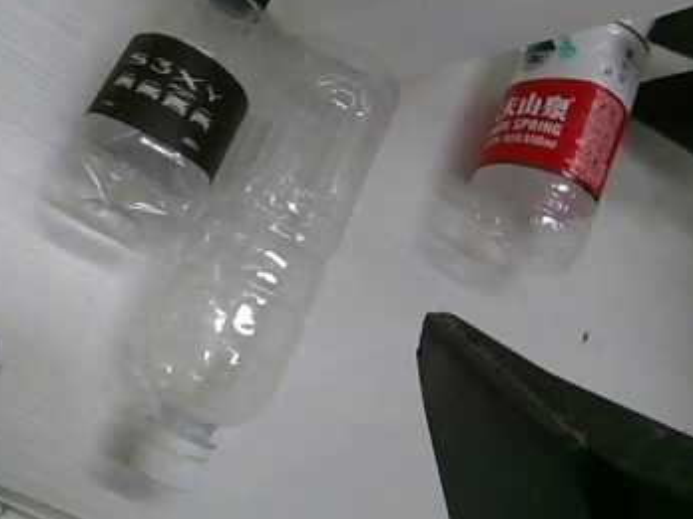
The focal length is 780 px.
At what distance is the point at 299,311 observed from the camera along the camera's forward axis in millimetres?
343

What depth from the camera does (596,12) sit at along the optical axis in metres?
0.28

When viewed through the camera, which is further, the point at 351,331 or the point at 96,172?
the point at 351,331

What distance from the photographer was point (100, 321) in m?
0.35

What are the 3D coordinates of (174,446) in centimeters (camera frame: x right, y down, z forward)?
(-7.1, 7.8, 31.9)

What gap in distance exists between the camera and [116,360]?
1.158 feet

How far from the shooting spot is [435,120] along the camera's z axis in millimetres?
436

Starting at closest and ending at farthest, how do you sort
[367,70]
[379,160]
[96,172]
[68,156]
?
[96,172] → [68,156] → [367,70] → [379,160]

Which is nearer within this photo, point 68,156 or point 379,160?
point 68,156

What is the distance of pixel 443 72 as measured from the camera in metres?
0.44

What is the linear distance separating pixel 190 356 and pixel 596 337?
0.848 ft

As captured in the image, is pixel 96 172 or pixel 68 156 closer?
pixel 96 172

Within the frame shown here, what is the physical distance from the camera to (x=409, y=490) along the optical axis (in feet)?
1.38

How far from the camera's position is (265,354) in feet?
1.09

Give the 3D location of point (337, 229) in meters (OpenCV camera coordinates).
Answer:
(-0.005, -0.015, 0.385)

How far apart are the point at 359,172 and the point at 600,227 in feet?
0.55

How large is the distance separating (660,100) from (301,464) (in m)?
0.28

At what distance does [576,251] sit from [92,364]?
0.26 meters

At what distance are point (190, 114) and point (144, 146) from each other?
23 mm

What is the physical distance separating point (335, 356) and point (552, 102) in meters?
0.17

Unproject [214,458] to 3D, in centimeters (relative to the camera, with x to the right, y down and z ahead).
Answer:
(-6.4, 9.6, 37.3)

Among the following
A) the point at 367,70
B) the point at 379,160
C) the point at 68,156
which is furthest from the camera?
the point at 379,160

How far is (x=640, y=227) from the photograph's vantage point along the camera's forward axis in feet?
1.64
